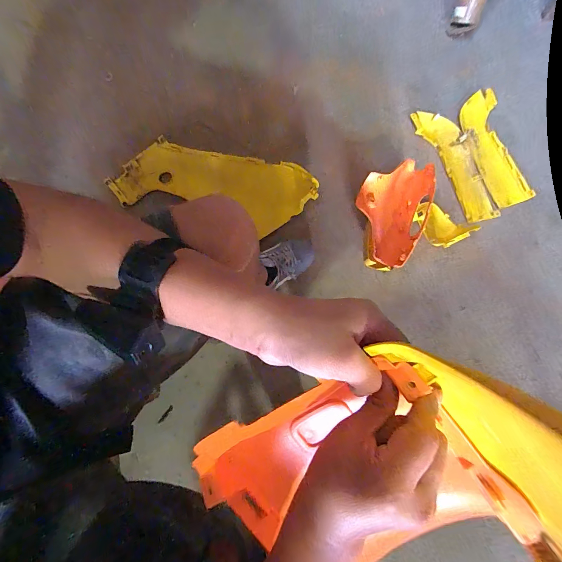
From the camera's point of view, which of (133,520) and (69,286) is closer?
(69,286)

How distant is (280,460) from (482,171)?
40.46 inches

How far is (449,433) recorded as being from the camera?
282mm

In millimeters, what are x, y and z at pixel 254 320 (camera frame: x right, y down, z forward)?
(-19, 29, 222)

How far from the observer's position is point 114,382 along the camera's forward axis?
349 mm

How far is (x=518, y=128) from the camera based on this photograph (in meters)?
1.005

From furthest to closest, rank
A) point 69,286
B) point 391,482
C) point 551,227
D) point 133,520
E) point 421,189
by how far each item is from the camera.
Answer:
point 551,227, point 421,189, point 133,520, point 69,286, point 391,482

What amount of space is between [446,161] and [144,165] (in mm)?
933

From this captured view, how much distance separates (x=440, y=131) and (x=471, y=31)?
461mm

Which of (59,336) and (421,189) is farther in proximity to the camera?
(421,189)

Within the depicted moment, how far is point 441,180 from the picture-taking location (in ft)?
3.021

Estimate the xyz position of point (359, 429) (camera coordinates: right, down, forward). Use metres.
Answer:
(0.059, 0.111, 0.225)

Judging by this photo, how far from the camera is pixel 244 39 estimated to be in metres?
1.087

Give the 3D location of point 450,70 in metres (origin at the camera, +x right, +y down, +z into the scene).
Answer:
(0.602, -0.749, 1.068)

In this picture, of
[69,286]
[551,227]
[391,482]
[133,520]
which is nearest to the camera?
[391,482]

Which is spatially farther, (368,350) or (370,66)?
(370,66)

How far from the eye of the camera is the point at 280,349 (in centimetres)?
22.1

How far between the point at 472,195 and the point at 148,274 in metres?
1.000

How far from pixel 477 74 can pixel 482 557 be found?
143.5 centimetres

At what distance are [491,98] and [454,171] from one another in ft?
0.981

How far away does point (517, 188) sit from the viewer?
906 mm

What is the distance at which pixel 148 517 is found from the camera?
1.143 feet

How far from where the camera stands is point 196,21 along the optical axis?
106.6cm
